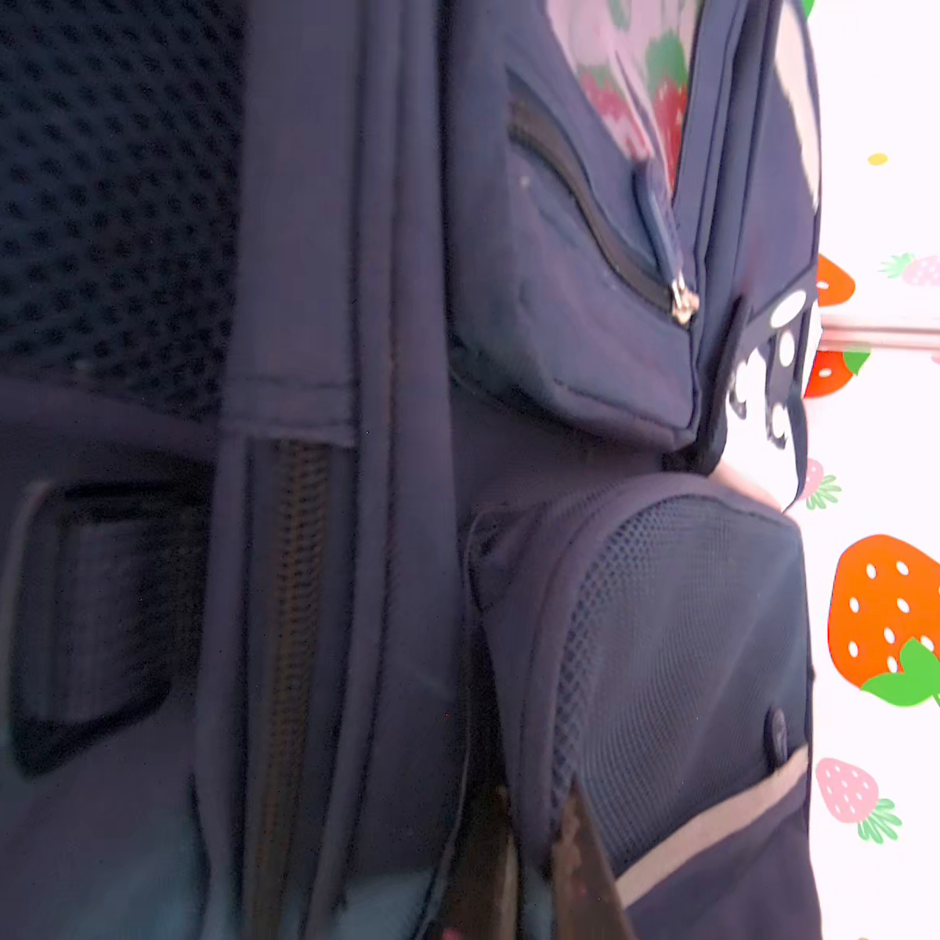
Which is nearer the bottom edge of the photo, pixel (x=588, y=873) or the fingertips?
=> Pixel (x=588, y=873).
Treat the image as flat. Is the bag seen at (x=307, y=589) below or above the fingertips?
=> Above.
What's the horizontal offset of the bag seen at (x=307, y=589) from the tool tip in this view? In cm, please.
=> 3.0 centimeters to the left.
